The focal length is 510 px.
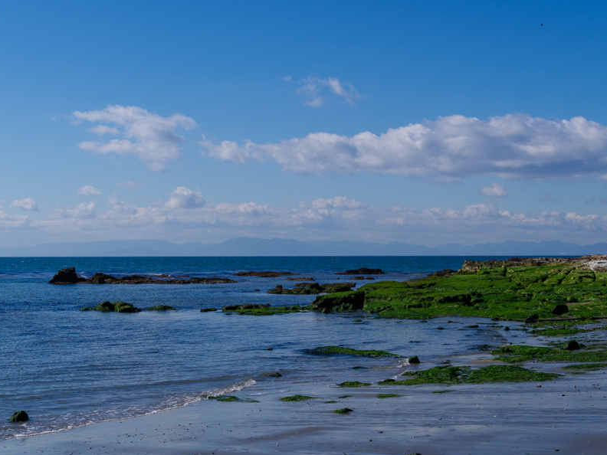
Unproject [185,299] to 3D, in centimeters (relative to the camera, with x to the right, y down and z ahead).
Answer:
(-1384, 840, 5923)

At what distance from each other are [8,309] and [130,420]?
40772mm

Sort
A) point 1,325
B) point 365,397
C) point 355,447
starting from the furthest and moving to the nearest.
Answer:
1. point 1,325
2. point 365,397
3. point 355,447

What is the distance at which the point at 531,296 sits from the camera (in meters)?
39.7

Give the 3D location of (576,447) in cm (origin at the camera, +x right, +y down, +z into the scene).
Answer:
(467, 378, 884)

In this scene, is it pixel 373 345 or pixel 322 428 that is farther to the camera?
pixel 373 345

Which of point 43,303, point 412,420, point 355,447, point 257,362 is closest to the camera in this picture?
point 355,447

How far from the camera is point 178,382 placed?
17836 mm

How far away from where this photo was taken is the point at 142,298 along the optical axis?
60834mm

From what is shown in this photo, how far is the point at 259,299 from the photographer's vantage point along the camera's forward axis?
195ft

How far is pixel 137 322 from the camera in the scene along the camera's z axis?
36888mm

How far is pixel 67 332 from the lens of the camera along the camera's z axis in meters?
31.8

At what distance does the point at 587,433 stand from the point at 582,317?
2244 cm

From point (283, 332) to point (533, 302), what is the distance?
18554 millimetres

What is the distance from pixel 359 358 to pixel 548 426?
11680mm

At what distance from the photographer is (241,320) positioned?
37629 millimetres

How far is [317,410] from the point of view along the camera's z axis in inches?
508

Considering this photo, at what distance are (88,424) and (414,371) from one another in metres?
10.6

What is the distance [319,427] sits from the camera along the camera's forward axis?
11.4 metres

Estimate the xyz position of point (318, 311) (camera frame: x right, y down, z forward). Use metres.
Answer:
(1.24, 7.08, 42.97)

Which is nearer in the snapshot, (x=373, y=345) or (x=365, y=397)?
(x=365, y=397)

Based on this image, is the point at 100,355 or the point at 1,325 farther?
the point at 1,325

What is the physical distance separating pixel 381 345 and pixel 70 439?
645 inches
